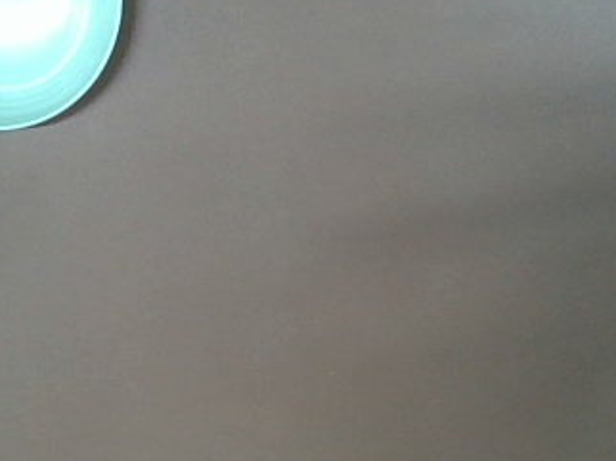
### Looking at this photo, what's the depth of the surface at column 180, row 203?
approximately 0.589 m

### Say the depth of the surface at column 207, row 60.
approximately 0.566 m

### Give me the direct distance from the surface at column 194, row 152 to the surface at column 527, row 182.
approximately 0.265 m

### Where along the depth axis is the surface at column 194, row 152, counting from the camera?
approximately 0.580 m

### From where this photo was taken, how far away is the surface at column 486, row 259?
approximately 0.618 m

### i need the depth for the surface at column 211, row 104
approximately 0.573 m

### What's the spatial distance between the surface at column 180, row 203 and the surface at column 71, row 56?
approximately 0.141 m

